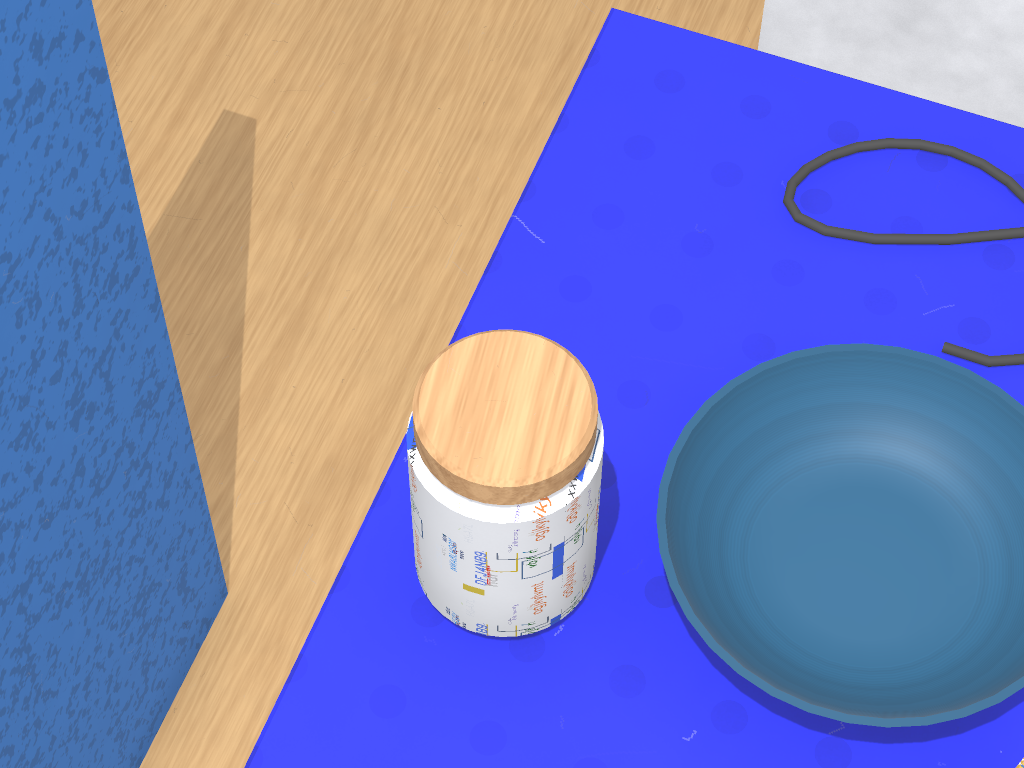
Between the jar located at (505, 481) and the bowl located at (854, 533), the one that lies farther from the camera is the bowl.
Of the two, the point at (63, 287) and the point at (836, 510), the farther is the point at (63, 287).
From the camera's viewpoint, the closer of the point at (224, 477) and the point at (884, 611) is the point at (884, 611).
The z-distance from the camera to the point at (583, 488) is 27.1 in.
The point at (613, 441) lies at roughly 31.4 in from the camera.
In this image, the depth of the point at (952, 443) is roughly 30.8 in.
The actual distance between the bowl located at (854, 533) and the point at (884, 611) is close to 1.2 in.
